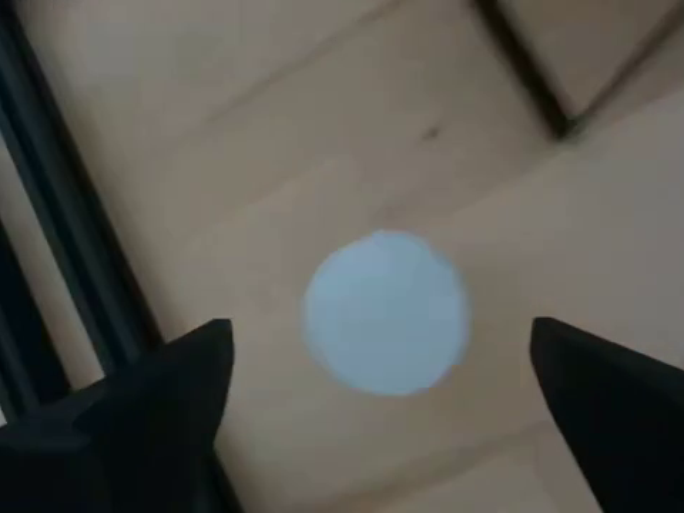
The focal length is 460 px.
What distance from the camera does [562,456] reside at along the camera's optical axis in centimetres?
17.6

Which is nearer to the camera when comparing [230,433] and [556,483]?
[556,483]

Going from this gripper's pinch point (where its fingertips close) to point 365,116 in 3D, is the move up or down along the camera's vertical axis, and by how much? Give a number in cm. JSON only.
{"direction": "up", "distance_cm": 8.0}

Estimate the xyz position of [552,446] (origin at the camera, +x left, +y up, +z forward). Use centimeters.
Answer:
(-8.1, -7.4, 17.7)

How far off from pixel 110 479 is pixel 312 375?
5.46 inches

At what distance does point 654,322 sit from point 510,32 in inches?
5.05

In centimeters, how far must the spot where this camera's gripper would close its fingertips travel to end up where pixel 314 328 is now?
3.0

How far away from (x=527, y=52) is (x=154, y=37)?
17.1 centimetres

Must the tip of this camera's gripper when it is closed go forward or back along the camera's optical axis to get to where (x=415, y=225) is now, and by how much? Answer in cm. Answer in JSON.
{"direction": "forward", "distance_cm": 8.3}

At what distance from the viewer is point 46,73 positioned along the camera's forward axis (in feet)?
0.763

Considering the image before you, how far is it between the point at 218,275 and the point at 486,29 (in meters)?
0.156

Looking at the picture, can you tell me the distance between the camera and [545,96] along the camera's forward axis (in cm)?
18.5

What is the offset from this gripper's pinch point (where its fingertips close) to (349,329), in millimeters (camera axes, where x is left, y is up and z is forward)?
(8, 0, 19)

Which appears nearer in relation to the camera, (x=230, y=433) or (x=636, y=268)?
(x=636, y=268)

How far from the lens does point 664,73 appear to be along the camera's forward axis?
17.8cm

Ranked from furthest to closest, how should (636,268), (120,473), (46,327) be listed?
(46,327) → (636,268) → (120,473)

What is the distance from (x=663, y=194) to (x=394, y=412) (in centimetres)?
13.5

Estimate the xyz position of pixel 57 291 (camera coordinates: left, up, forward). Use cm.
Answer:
(13.8, -1.7, 22.2)

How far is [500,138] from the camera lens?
188 millimetres

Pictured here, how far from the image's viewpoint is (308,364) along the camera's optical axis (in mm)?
197

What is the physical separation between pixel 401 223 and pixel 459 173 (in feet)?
0.103

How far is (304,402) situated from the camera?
0.197m

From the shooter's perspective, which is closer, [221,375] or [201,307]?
[221,375]

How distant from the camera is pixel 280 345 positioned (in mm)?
200

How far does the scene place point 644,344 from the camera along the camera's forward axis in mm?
173

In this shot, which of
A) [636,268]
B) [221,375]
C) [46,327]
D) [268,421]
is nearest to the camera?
[221,375]

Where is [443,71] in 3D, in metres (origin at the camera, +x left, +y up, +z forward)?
(-0.043, 0.077, 0.194)
